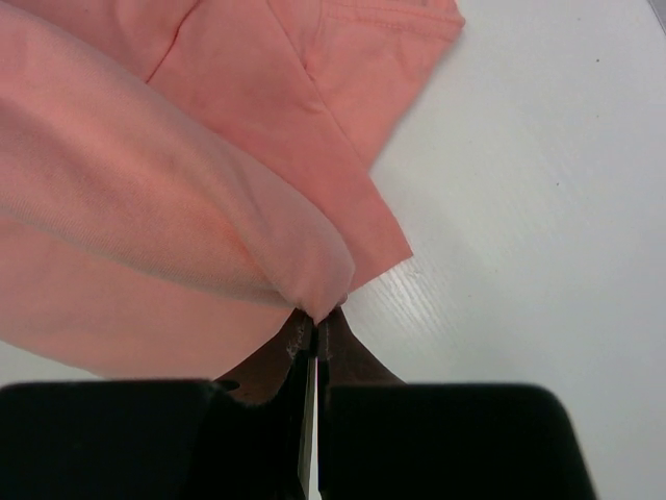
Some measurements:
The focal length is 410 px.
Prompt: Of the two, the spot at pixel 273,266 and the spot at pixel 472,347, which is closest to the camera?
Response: The spot at pixel 273,266 is in front.

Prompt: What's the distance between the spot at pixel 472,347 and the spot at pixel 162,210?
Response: They're about 19.6 cm apart.

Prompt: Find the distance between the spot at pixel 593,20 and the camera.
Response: Roughly 22.0 cm.

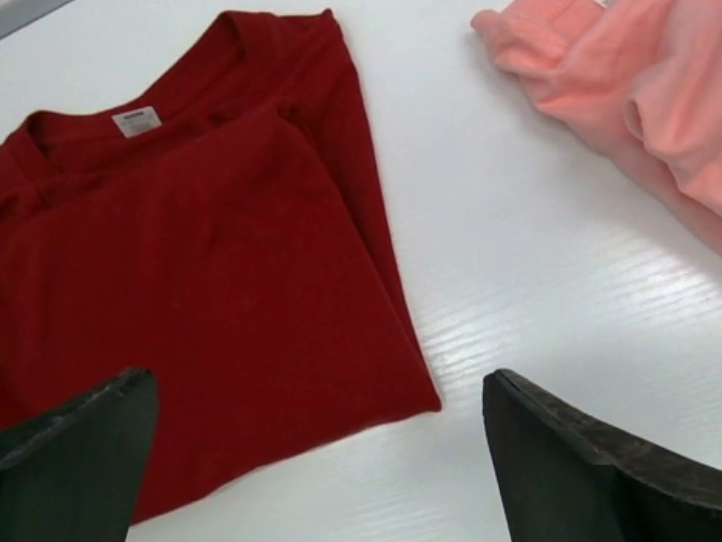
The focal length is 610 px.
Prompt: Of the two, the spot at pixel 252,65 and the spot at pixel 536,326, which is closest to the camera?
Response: The spot at pixel 536,326 is in front.

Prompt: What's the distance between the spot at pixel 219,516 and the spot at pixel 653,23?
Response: They're about 35.5 cm apart.

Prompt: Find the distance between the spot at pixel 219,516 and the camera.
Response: Roughly 33.7 cm.

